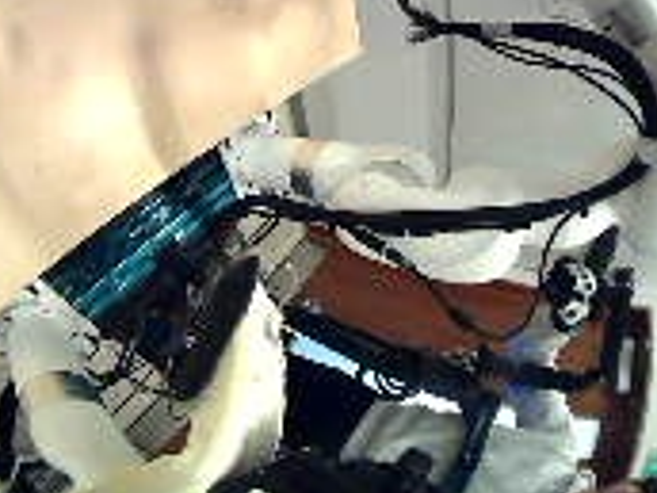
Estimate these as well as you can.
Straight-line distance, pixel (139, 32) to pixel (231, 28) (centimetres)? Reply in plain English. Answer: Pixel (139, 32) and pixel (231, 28) are 13.8 cm apart.
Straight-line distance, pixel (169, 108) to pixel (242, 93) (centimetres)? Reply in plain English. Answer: Pixel (169, 108) and pixel (242, 93) are 12.2 cm apart.
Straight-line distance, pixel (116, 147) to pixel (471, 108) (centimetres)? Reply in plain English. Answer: Pixel (116, 147) and pixel (471, 108) are 114.0 cm apart.
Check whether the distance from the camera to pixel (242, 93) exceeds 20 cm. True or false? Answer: True
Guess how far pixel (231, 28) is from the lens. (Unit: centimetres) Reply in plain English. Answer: Measured from the camera, pixel (231, 28) is 30.4 cm away.
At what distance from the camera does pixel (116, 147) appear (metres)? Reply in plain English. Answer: Along the camera's viewing axis, pixel (116, 147) is 0.258 m out.
